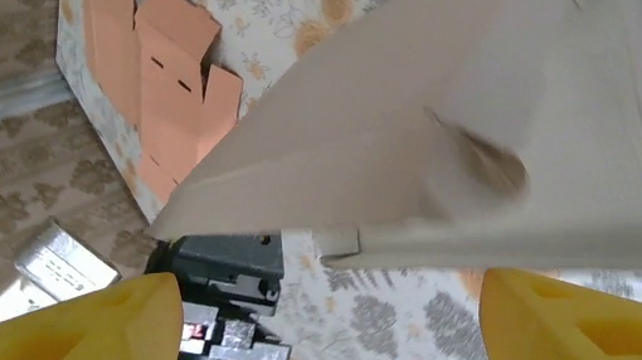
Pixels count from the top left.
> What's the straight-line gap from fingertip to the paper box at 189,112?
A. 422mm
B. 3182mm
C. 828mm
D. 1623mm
A. 422mm
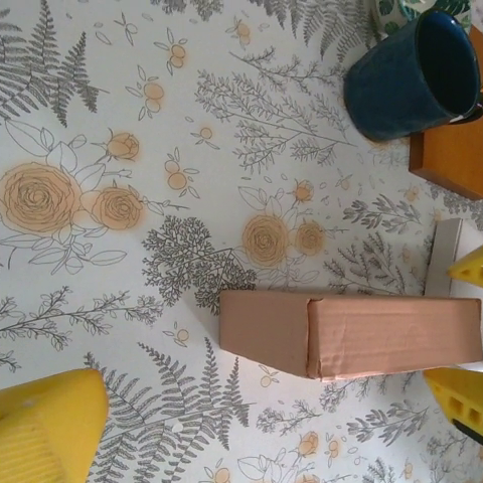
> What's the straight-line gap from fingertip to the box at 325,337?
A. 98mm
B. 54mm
A. 98mm
